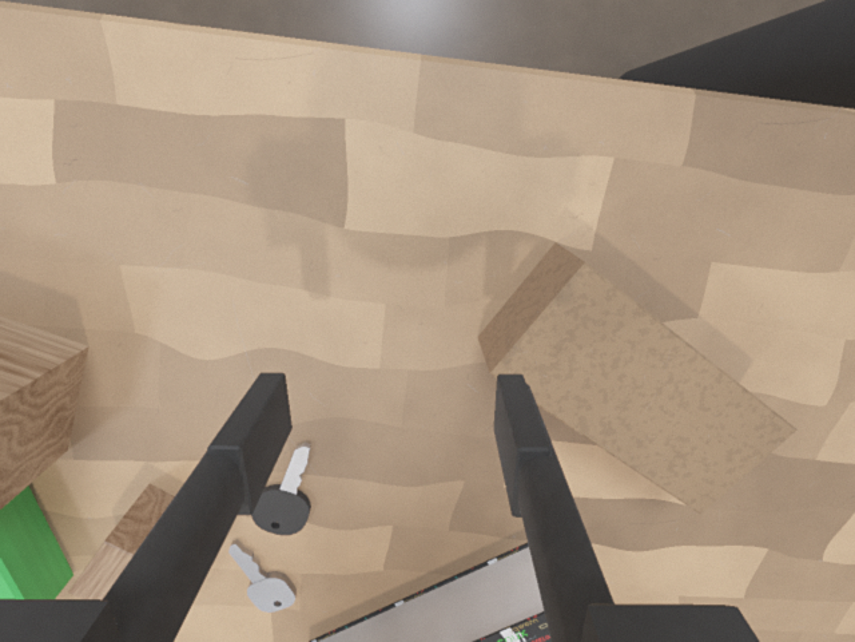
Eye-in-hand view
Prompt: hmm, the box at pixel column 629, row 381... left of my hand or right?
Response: I'd say right.

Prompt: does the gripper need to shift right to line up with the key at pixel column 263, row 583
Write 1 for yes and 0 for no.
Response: 0

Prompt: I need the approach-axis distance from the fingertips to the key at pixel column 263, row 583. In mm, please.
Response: About 45 mm.

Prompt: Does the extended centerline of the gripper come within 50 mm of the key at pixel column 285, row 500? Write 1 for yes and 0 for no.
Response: 0

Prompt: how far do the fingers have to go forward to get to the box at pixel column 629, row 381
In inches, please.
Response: The box at pixel column 629, row 381: 1 in.

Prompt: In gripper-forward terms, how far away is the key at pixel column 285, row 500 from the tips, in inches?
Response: Still 2 in.

